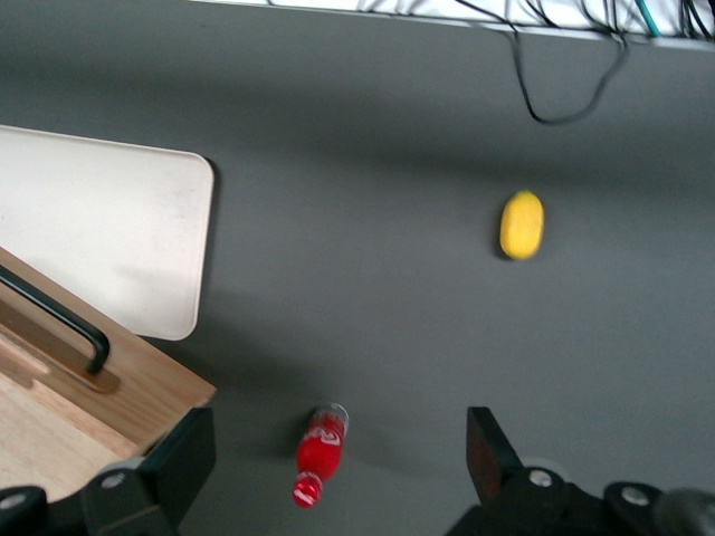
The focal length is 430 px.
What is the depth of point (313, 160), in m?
0.599
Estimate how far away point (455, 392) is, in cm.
61.6
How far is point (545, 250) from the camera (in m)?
0.594
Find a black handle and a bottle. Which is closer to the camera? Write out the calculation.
Black handle: at (13, 281), depth ~ 32.8 cm
Bottle: at (321, 443), depth ~ 51.0 cm
Comparison: 32.8 < 51.0
Closer: black handle
